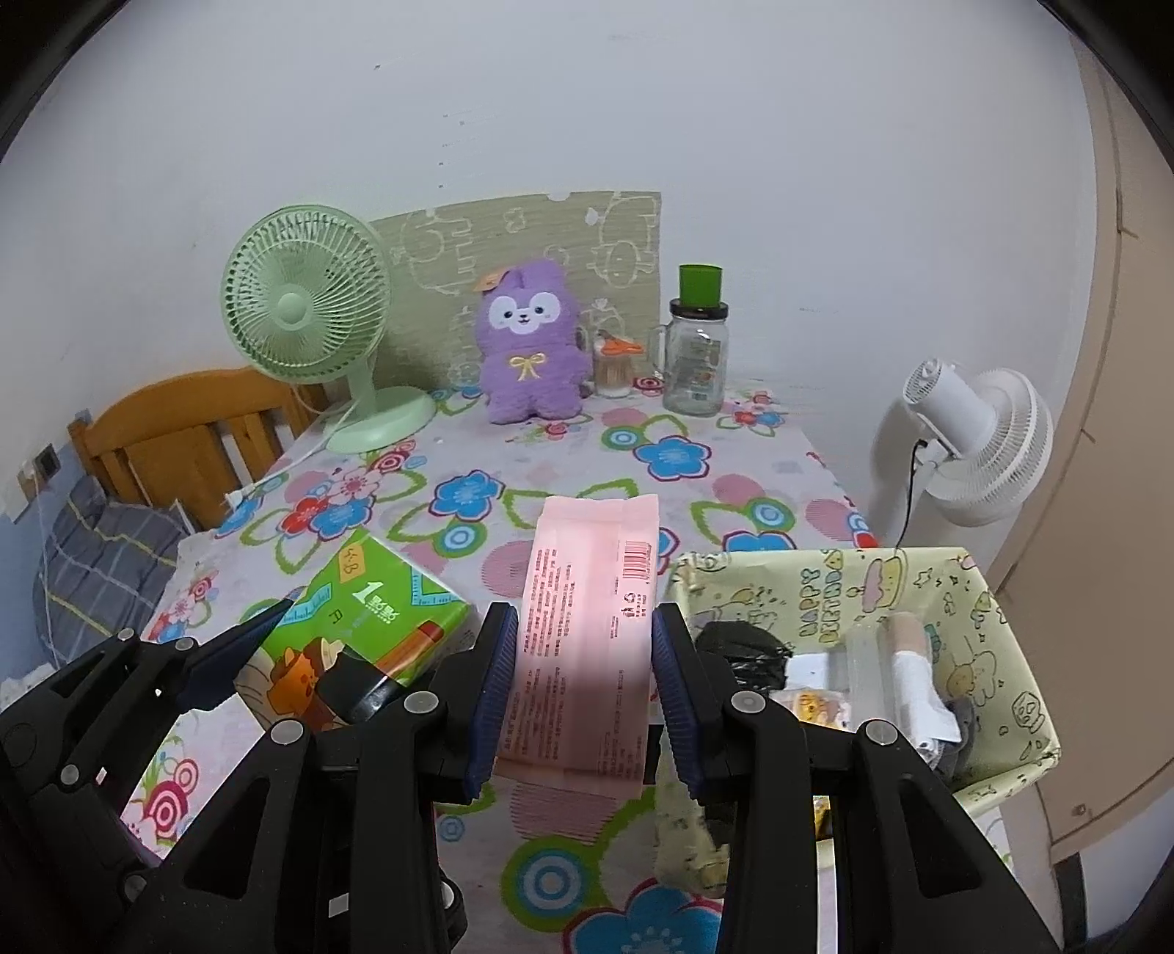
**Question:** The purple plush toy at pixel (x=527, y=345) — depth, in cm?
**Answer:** 52.3 centimetres

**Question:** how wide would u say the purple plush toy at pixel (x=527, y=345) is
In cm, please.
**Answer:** 12.9 centimetres

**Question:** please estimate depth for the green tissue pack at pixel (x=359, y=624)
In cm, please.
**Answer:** 11.2 centimetres

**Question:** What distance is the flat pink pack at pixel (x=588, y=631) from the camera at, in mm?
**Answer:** 119 millimetres

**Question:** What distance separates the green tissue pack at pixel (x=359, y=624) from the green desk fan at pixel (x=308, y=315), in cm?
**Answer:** 42.1 centimetres

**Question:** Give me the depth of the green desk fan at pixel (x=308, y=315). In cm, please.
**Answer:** 38.2 centimetres

